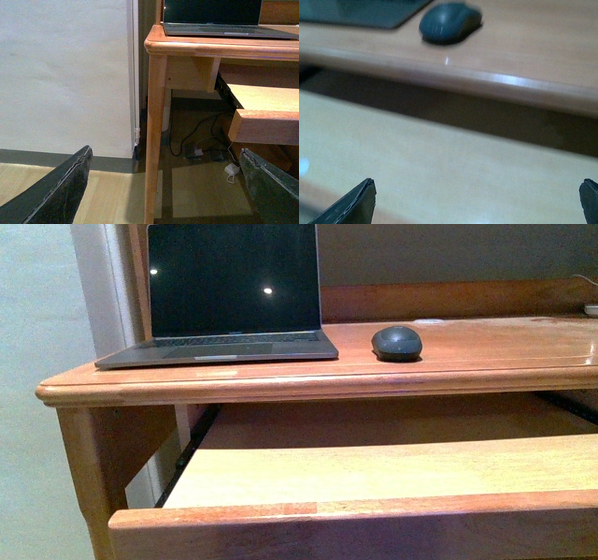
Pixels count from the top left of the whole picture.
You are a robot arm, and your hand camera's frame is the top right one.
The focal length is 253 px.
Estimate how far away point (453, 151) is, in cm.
28.5
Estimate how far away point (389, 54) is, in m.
0.288
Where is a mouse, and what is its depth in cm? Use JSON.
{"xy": [448, 23], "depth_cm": 30.1}
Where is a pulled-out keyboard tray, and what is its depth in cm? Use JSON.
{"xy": [443, 168], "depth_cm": 26.7}
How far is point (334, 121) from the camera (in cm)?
33.4
